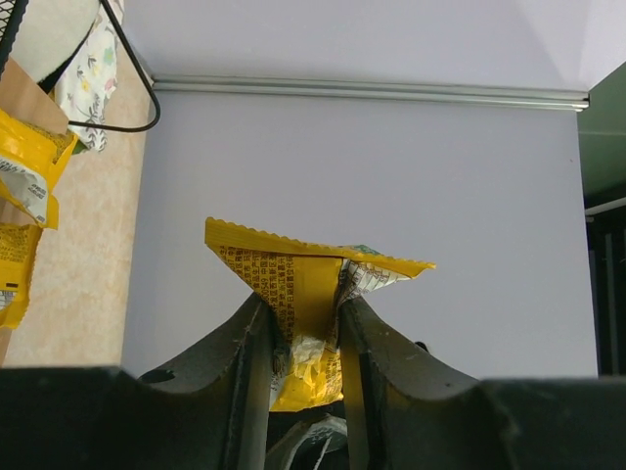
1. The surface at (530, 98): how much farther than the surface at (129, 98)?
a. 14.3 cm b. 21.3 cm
a
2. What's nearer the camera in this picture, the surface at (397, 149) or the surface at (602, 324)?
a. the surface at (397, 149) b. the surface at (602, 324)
a
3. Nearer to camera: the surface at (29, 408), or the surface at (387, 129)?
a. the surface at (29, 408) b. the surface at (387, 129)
a
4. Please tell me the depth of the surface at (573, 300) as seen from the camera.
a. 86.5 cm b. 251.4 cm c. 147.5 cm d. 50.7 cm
a
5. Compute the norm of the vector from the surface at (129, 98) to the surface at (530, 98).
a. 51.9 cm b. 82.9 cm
b
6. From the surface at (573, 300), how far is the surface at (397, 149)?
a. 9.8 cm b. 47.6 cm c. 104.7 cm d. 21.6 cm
b
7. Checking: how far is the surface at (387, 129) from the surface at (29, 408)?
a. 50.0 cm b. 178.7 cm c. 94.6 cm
c
